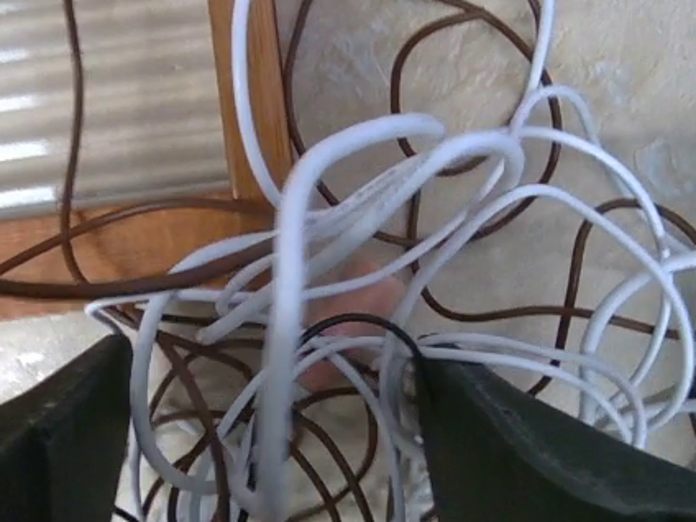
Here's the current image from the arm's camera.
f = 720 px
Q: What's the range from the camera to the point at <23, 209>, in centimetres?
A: 15.5 cm
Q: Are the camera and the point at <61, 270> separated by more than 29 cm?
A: no
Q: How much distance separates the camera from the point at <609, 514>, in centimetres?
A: 6.5 cm
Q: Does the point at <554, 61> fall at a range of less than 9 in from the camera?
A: yes
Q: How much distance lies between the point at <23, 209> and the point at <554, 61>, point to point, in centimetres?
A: 12.3 cm
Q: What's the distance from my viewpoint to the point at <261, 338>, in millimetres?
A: 153 mm
